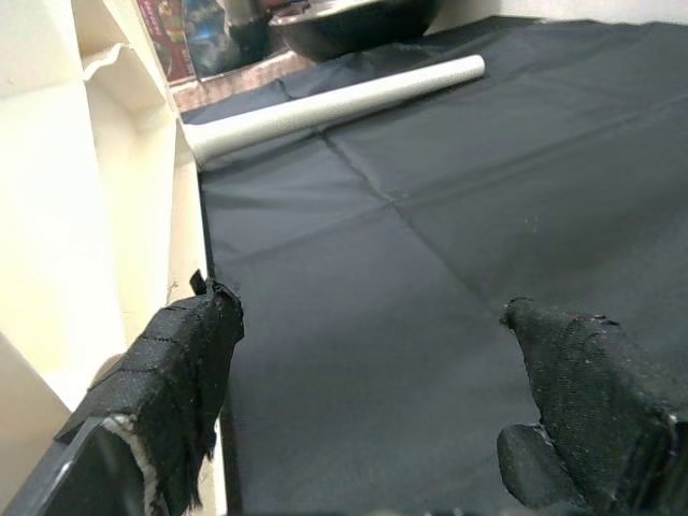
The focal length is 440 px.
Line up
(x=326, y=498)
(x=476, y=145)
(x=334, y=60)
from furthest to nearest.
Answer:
(x=334, y=60), (x=476, y=145), (x=326, y=498)

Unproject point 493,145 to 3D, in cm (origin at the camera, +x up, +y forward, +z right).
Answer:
(10.2, 40.0, 13.4)

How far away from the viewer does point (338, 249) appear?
1.060 feet

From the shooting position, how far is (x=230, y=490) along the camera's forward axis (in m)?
0.19

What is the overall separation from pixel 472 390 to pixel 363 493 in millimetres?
69

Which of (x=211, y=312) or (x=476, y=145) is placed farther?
(x=476, y=145)

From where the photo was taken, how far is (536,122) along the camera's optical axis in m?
0.42

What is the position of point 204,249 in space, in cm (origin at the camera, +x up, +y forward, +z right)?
(0.5, 35.8, -11.7)

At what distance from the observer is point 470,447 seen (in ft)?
0.61

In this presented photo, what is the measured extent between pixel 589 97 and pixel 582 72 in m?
0.08

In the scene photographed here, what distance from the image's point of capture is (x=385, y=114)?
0.52 metres

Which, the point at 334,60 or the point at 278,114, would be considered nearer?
the point at 278,114

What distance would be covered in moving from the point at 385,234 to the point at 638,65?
0.38 m

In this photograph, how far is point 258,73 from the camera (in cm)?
100.2

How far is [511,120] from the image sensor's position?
0.43 meters

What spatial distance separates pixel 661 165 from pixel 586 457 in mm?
325

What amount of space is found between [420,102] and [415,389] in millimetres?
403

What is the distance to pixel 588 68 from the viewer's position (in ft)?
1.65

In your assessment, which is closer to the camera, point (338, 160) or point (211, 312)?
point (211, 312)

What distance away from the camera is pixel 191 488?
0.247ft

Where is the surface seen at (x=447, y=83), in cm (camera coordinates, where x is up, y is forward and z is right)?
(21.0, 53.0, 12.2)

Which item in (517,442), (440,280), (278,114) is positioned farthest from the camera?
(278,114)

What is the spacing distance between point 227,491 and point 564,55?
0.60 meters
